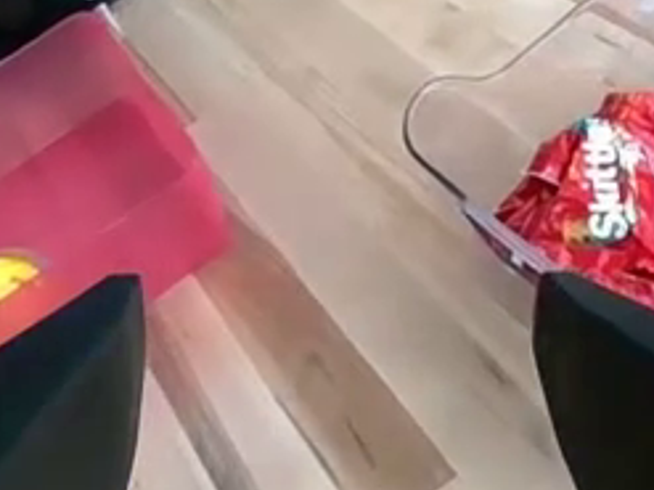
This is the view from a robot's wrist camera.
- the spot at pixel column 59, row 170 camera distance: 54.6 cm
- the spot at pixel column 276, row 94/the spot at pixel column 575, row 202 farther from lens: The spot at pixel column 276, row 94
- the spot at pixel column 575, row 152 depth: 35.7 cm
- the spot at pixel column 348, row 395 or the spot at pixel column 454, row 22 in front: The spot at pixel column 348, row 395
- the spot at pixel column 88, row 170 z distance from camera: 53.6 cm
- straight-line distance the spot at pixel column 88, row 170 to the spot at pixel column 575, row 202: 31.3 cm
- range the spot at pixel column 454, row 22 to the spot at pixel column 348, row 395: 24.2 cm
